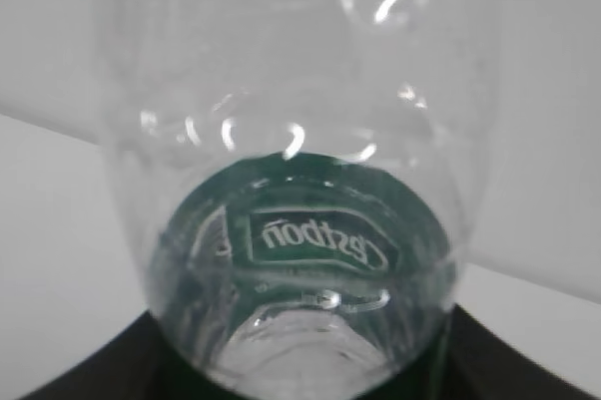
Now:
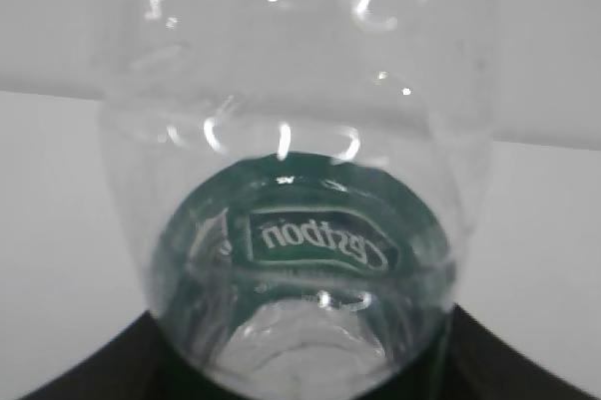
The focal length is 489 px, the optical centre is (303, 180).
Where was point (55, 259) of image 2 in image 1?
[99, 291]
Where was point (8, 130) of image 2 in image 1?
[69, 177]
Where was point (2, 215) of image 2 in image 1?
[61, 249]
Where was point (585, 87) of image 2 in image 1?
[523, 230]
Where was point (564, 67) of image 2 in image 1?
[508, 212]
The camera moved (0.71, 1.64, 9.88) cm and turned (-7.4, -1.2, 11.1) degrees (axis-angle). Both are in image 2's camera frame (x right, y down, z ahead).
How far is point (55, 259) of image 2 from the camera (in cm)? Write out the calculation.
Match in image 1: (99, 291)
Lens distortion: small
Without the rotation = (99, 291) rotated by (7.4, 1.2, -11.1) degrees = (134, 261)
Parallax in x = 134 - 55 = 79 px
Pixels from centre = 134 - 303 = -169 px
Depth = (focal length * move right - pixels from centre * move ahead) / parallax = (489 * 0.71 - (-169) * 9.88) / 79 = (347.19 - (-1669.72)) / 79 = 2016.91 / 79 = 25.5 cm
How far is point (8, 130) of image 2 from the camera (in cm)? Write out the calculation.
Match in image 1: (69, 177)
Lens distortion: small
Without the rotation = (69, 177) rotated by (7.4, 1.2, -11.1) degrees = (78, 158)
Parallax in x = 78 - 8 = 70 px
Pixels from centre = 78 - 303 = -225 px
Depth = (focal length * move right - pixels from centre * move ahead) / parallax = (489 * 0.71 - (-225) * 9.88) / 70 = (347.19 - (-2223)) / 70 = 2570.19 / 70 = 36.7 cm
